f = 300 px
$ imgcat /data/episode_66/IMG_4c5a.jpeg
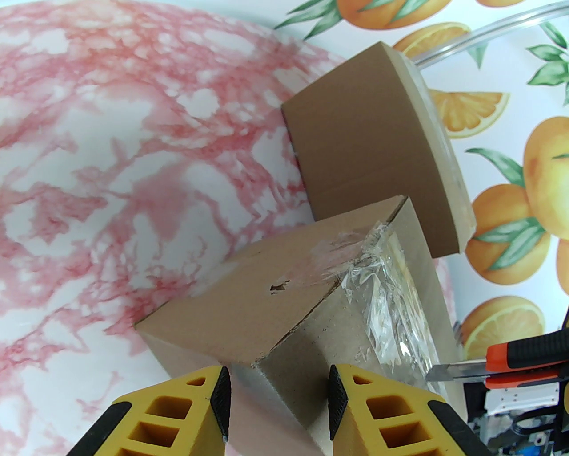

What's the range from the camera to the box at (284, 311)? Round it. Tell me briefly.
Close to 10cm.
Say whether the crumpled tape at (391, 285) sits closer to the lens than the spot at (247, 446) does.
Yes.
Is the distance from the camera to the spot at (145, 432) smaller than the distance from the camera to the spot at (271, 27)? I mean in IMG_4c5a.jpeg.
Yes.
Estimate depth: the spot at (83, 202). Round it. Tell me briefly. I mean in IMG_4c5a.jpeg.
Roughly 19cm from the viewpoint.
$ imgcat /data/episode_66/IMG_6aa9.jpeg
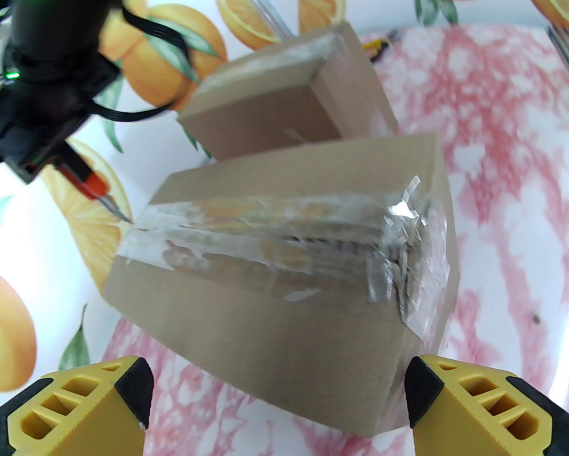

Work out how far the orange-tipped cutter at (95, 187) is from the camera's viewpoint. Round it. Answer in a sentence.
The orange-tipped cutter at (95, 187) sits about 19cm away.
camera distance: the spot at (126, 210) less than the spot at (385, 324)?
No.
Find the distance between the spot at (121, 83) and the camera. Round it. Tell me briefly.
Approximately 47cm.
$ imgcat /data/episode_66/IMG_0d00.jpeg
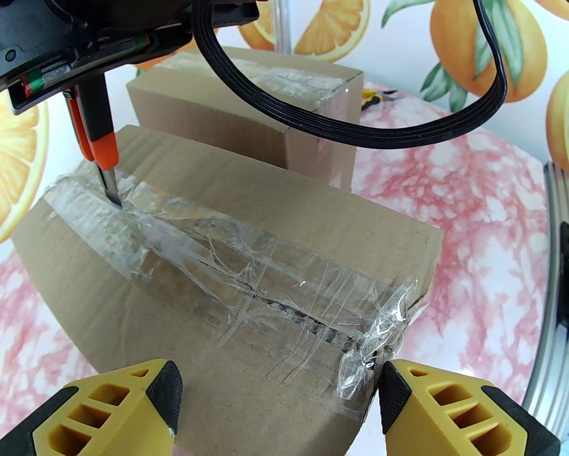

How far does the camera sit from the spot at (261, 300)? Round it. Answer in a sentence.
The spot at (261, 300) sits about 11cm away.
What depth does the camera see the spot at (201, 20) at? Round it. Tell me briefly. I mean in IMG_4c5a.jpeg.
Somewhere near 31cm.
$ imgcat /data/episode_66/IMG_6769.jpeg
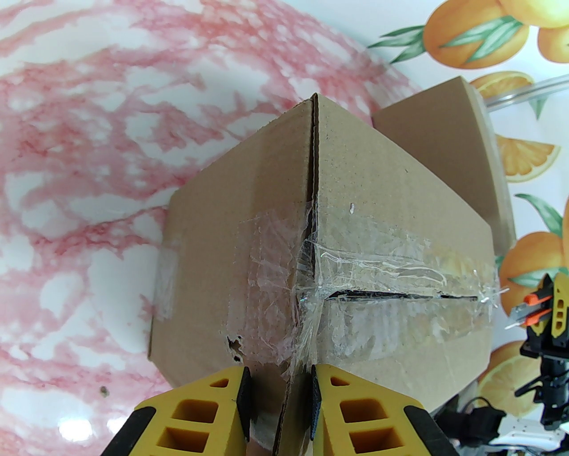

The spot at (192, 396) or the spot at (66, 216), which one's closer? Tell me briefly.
The spot at (192, 396), it seems.
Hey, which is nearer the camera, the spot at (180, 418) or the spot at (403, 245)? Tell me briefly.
Should be the spot at (180, 418).
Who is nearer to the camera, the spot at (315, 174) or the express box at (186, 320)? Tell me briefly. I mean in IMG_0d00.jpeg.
The express box at (186, 320), it seems.
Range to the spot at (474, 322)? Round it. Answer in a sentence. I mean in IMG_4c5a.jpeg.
The depth is 69cm.
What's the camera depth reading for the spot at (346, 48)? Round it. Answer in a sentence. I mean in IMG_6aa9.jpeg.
The camera is 26cm from the spot at (346, 48).
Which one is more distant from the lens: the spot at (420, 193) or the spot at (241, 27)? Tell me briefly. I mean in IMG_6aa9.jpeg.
Looks like the spot at (241, 27).
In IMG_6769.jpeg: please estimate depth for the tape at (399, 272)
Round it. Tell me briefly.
Looks like 12cm.
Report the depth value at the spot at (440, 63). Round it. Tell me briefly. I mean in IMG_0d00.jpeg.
49cm or so.
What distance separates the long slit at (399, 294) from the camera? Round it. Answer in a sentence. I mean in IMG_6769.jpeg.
It's roughly 12cm from the lens.
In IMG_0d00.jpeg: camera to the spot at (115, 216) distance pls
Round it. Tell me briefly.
Somewhere near 15cm.
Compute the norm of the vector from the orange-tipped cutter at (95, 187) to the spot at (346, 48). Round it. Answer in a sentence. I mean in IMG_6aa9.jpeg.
It comes to 26cm.
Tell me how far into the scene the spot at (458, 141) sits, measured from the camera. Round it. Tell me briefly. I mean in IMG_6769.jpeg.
About 30cm from the camera.
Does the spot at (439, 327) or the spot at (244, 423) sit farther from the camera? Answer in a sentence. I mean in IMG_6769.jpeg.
I think the spot at (439, 327).
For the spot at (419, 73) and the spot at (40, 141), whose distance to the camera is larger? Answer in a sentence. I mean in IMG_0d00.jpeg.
The spot at (419, 73) lies farther out.
